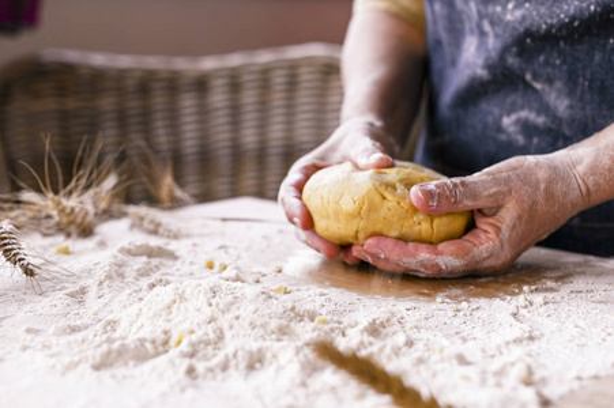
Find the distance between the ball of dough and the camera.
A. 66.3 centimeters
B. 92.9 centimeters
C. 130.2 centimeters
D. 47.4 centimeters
A.
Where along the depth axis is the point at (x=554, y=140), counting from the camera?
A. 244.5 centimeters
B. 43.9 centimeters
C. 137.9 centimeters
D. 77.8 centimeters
D.
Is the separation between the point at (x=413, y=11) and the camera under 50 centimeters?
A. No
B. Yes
A.
